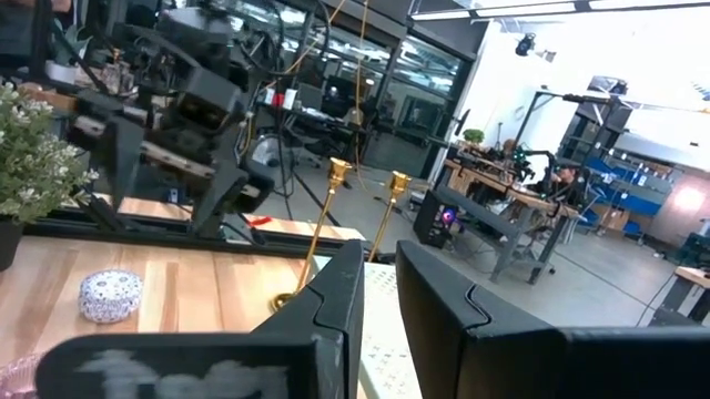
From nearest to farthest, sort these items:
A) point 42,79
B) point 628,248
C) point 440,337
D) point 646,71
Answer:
1. point 440,337
2. point 42,79
3. point 646,71
4. point 628,248

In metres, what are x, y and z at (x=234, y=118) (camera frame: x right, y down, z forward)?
(-0.113, -0.075, 0.342)

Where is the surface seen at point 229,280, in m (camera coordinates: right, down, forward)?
(-0.197, 0.134, 0.571)

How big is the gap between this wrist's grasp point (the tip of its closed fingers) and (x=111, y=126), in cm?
29.7

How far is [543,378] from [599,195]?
6089 mm

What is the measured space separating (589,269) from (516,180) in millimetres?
1684

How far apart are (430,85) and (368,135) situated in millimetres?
1153

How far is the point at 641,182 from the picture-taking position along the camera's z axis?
16.061ft

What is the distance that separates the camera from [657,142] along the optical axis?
4.63 meters

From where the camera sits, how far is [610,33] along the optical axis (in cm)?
397.7

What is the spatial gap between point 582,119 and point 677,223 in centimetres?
197.3

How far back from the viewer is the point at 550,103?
423.5cm

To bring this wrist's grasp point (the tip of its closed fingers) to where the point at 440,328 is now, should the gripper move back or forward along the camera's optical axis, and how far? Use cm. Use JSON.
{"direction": "back", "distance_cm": 3.7}

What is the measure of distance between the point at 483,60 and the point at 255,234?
16.393ft

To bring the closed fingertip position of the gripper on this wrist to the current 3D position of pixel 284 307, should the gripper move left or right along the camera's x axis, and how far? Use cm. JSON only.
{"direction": "left", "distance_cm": 2.3}

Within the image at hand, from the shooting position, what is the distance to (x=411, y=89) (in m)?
5.22

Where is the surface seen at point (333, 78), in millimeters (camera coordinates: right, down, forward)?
(-275, -1631, 4958)

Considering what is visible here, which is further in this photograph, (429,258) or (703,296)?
(703,296)

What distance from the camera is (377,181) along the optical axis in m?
5.30

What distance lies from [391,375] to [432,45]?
5.40 meters

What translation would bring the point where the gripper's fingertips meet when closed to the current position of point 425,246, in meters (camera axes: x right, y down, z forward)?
(0.701, 0.474, 3.455)

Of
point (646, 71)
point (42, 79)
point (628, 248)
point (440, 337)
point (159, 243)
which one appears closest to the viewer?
point (440, 337)

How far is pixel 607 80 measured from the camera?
169.67 inches

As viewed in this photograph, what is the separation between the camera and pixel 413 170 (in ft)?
18.42

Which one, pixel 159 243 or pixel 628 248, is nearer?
pixel 159 243

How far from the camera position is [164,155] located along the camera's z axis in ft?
1.11

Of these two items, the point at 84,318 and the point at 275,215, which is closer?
the point at 84,318
